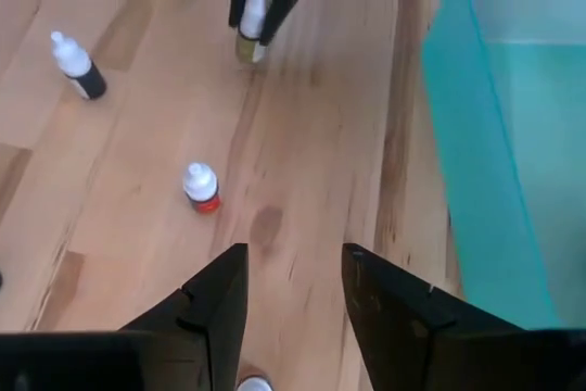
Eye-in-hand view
Along the gripper's pointing direction, would the red-banded bottle at (201,187) lie beyond a 4 centimeters advance? Answer yes or no.
=> yes
Tell me if the red-banded bottle at (201,187) is further right than the fingers. Answer yes or no.
=> no
